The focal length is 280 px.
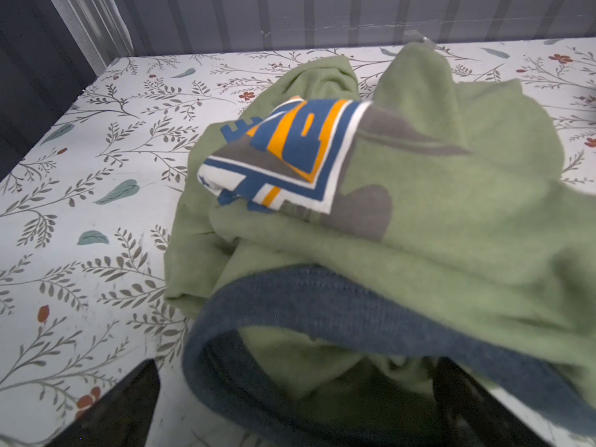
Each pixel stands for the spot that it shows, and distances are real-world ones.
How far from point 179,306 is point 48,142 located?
0.723ft

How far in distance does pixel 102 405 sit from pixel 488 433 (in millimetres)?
99

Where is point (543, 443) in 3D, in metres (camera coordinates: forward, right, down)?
(0.063, 0.054, 0.045)

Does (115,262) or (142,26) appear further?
(142,26)

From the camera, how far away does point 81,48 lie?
33.1 centimetres

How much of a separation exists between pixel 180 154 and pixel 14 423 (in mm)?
172

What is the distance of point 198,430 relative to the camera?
4.77 inches

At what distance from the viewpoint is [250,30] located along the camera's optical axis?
1.145ft

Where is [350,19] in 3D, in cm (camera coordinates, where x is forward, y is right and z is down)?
(33.4, 6.5, -23.5)

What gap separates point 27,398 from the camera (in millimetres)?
131

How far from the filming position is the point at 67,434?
64 millimetres

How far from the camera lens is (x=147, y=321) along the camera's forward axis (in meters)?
0.149

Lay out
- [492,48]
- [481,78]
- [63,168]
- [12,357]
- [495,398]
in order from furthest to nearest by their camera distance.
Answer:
[492,48] > [481,78] > [63,168] > [12,357] > [495,398]

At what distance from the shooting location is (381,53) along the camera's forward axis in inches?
11.70

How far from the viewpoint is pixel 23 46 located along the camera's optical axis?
26.8cm

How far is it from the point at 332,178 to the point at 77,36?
416 mm

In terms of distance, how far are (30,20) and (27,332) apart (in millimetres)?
308

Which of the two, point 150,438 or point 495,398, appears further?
point 150,438

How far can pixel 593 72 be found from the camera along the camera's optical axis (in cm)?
25.2

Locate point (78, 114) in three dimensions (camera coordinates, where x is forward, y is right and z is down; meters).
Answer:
(0.266, -0.216, -0.101)

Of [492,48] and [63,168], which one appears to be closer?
[63,168]

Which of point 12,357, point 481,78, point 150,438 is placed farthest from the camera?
point 481,78

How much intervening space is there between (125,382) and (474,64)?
1.157 ft
